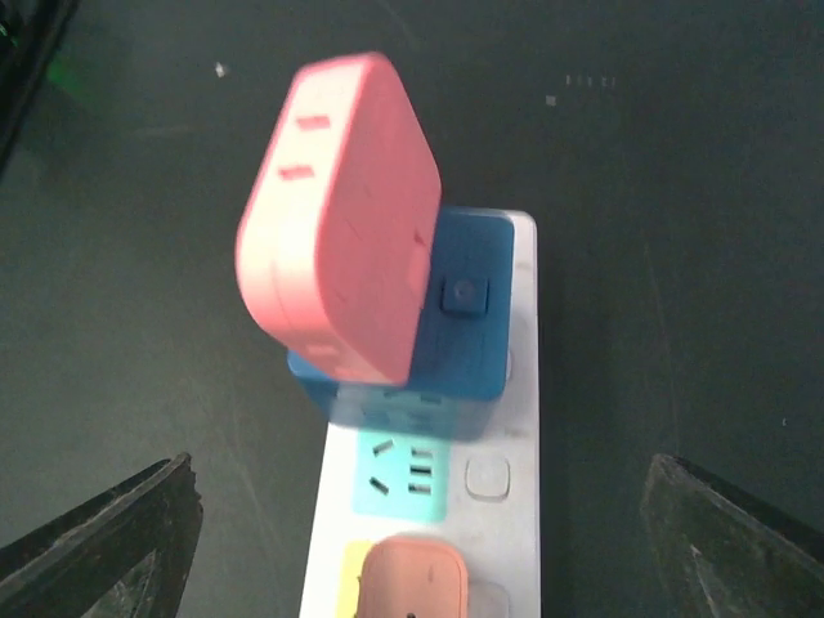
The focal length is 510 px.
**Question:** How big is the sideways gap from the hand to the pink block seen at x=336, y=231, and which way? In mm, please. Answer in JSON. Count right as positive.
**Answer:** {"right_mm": -16}

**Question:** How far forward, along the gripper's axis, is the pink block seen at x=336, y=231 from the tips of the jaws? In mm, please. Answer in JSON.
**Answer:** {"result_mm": 18}

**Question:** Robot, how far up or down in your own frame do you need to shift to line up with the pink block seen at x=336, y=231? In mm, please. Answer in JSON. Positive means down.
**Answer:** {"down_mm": -44}

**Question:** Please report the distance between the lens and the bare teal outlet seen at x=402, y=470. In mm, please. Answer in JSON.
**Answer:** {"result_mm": 181}

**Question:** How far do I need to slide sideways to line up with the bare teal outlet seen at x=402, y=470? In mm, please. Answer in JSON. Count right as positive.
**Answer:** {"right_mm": -6}

